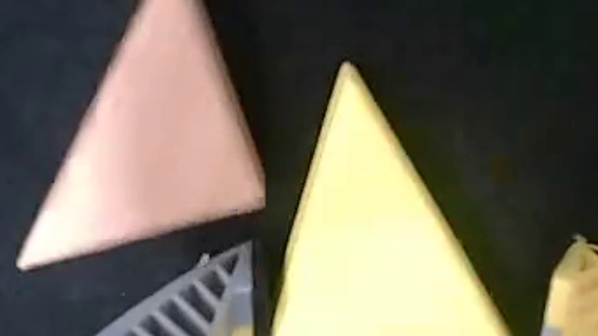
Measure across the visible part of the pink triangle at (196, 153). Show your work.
Actual span ~ 2.3 cm
Edges: (93, 102), (262, 185)
Span in pixels = sqrt((262 - 93)**2 + (185 - 102)**2) = 188 px
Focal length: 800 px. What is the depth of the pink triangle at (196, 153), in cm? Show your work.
Depth = focal length * actual span / span in pixels = 800 * 2.3 / 188 = 9.8 cm
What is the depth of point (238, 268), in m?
0.107
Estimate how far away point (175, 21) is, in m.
0.092
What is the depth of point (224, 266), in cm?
10.8
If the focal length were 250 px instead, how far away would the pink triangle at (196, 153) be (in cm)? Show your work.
Depth = focal length * actual span / span in pixels = 250 * 2.3 / 188 = 3.1 cm
